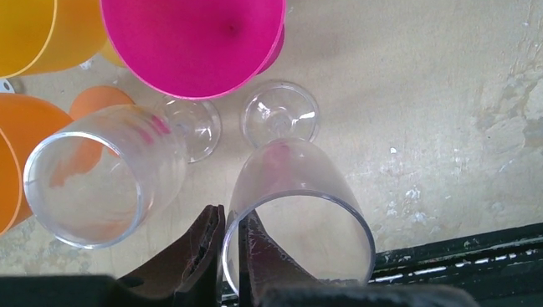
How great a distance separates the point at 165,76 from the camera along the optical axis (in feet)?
0.567

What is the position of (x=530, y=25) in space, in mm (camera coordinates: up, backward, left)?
(104, -300, -210)

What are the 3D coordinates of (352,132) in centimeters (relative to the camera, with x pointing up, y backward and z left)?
(1.9, -32.7, -7.2)

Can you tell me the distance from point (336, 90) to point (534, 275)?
25.3cm

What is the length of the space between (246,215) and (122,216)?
8.9 centimetres

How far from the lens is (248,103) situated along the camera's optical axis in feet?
1.068

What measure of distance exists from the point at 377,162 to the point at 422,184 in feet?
0.149

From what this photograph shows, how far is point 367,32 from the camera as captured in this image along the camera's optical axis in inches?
12.08

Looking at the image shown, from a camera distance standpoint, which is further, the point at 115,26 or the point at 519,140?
the point at 519,140

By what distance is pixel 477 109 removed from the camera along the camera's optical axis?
1.042ft

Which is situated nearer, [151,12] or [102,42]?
[151,12]

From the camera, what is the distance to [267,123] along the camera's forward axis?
0.329 metres

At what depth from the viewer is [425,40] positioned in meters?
0.306

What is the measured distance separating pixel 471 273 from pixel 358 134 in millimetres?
173

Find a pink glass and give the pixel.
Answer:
(192, 18)

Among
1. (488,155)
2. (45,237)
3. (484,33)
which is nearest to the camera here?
(484,33)

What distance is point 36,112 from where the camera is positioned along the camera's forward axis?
20.3cm

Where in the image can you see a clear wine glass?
[309, 198]

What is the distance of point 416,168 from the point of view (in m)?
0.332
